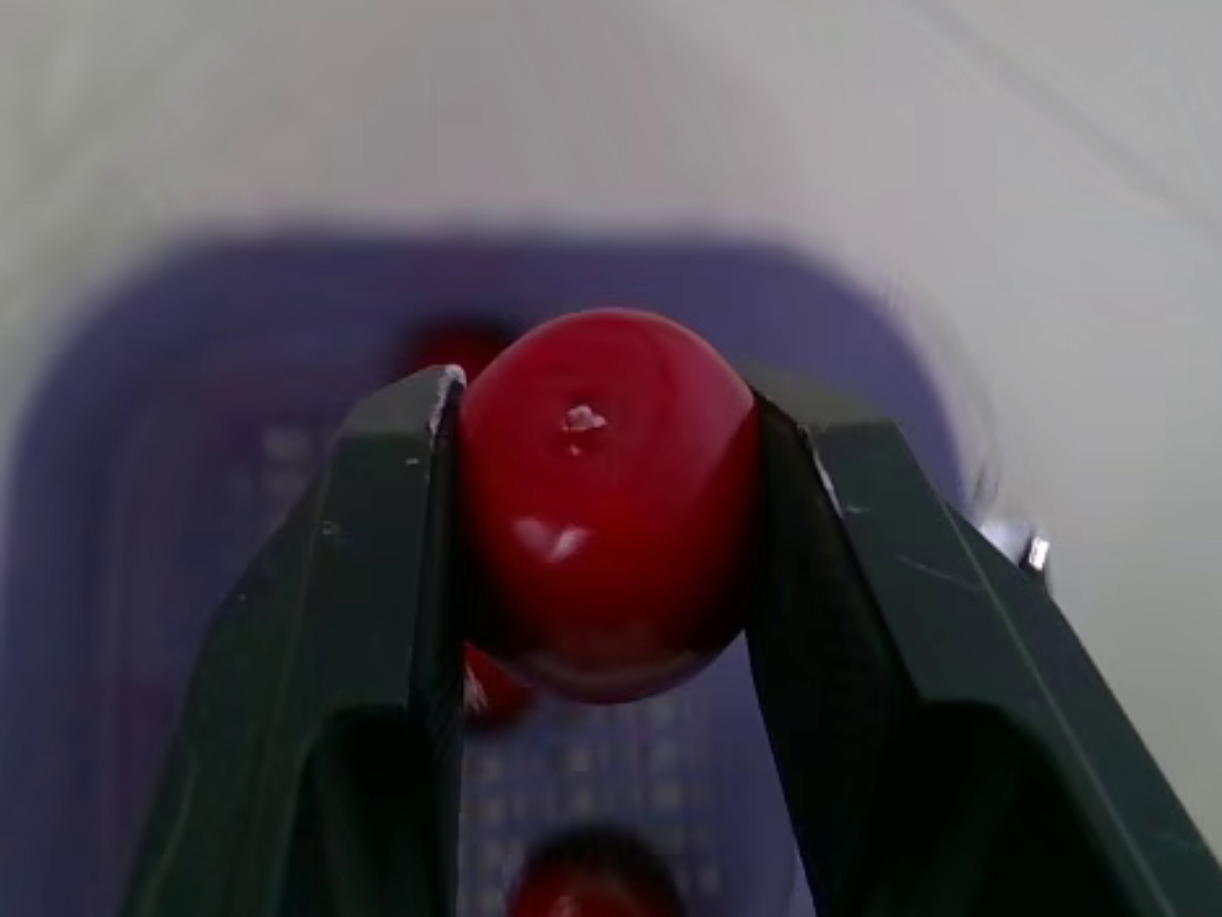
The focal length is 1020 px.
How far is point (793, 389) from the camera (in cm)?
8.4
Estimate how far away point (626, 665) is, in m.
0.076
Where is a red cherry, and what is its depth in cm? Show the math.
Position in the image: (611, 431)
Edge pixels: (608, 311), (608, 702)
Apparent span = 702 - 311 = 391 px
Real span ≈ 3.1 cm
Depth = focal length · real span / apparent span = 1020 · 3.1 / 391 = 8.1 cm
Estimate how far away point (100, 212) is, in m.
0.230
